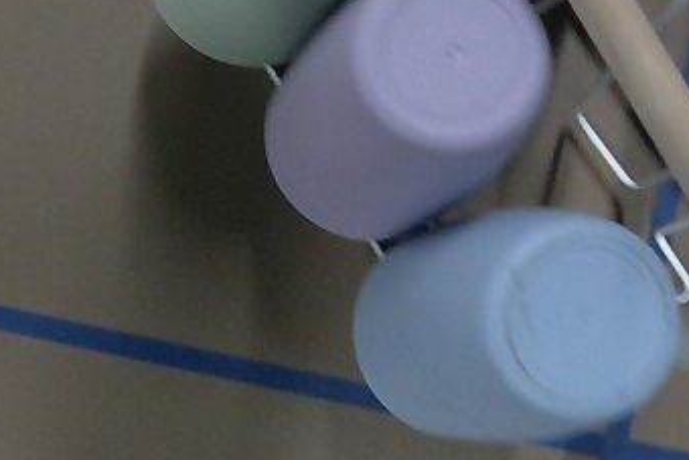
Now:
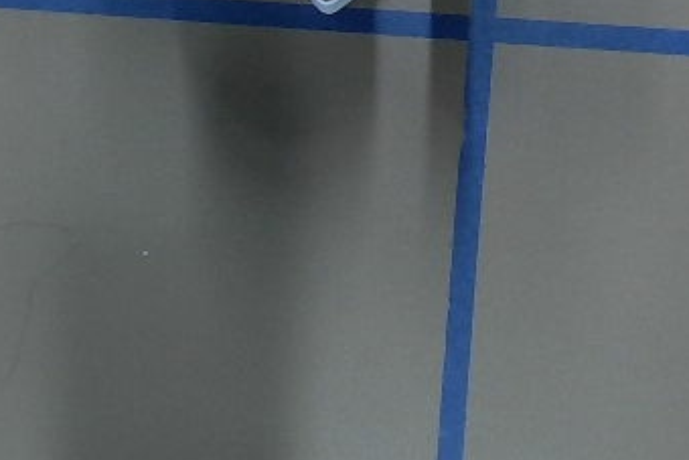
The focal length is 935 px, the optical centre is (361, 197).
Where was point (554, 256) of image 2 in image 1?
out of view
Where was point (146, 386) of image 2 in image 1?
out of view
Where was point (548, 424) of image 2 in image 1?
out of view
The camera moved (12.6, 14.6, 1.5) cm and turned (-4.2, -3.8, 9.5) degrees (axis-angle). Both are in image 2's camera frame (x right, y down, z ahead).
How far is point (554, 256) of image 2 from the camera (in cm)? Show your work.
Match in image 1: out of view, so can't triangulate
Depth ~ 36.7 cm
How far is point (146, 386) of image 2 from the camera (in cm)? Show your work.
Match in image 1: out of view, so can't triangulate
Depth ~ 36.8 cm
